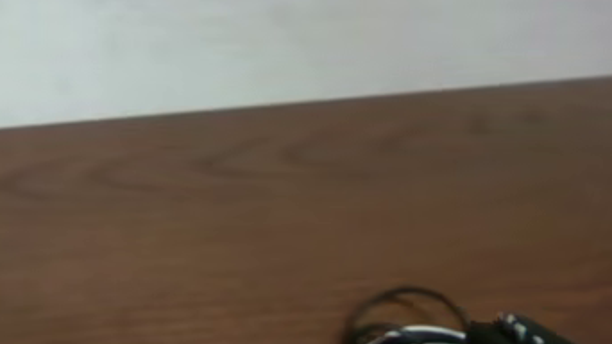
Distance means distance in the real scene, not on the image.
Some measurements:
| d(pixel (9, 120), pixel (85, 77)) | 0.09 metres |
| farther target (pixel (357, 262), pixel (487, 104)) | pixel (487, 104) |
| more remote of pixel (428, 99) and pixel (9, 120) | pixel (428, 99) |
| shallower of pixel (85, 77) and pixel (90, 314) | pixel (90, 314) |
| real distance pixel (428, 99) to pixel (357, 262) | 0.33 metres |
| pixel (464, 285) camera range | 0.51 metres |
| direct distance pixel (487, 104)–pixel (90, 314) | 0.57 metres |
